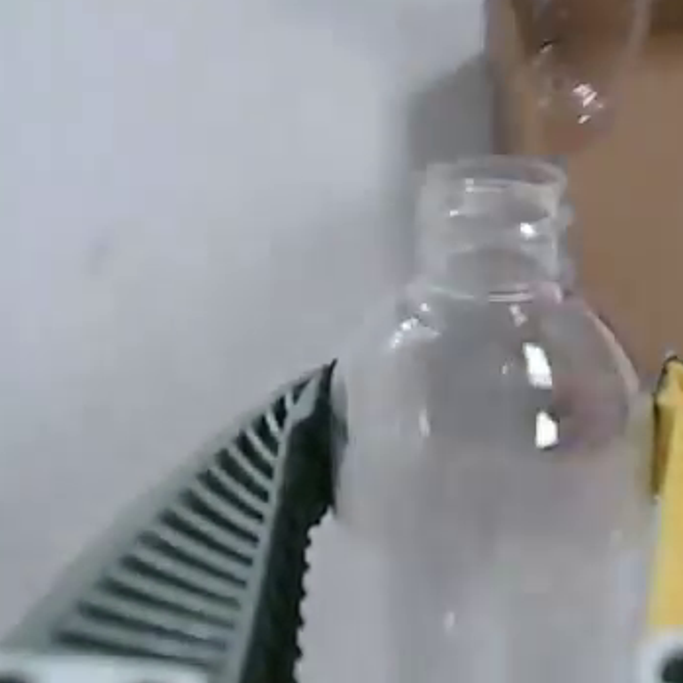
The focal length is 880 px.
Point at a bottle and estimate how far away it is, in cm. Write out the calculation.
Pixel: (494, 411)
Opposite edges: (337, 421), (650, 421)
Size in pixels = 650 − 337 = 313 px
Physical size ≈ 3.8 cm
Distance from the camera = focal length × physical size ÷ size in pixels = 880 × 3.8 ÷ 313 = 10.7 cm
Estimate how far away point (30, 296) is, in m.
0.288
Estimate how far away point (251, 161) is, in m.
0.313
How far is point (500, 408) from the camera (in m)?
0.102
